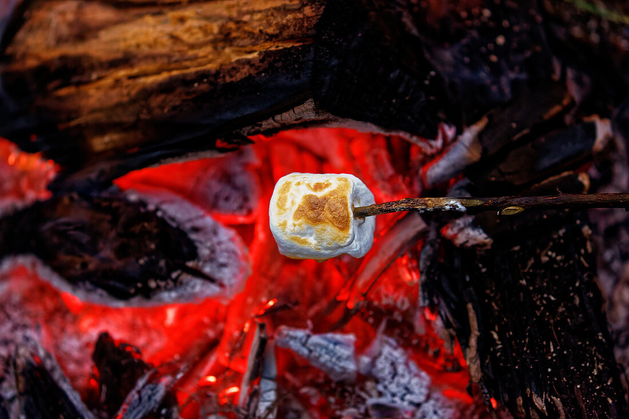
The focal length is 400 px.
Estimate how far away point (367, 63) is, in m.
0.154
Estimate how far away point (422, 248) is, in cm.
16.9
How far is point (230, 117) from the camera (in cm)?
16.2
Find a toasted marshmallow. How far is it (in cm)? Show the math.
Pixel: (320, 216)
Edges: (269, 210), (374, 223)
Size in pixels = √((374 − 269)² + (223 − 210)²) = 106 px
True size ≈ 3.4 cm
Distance = focal length × true size / size in pixels = 400 × 3.4 / 106 = 12.8 cm
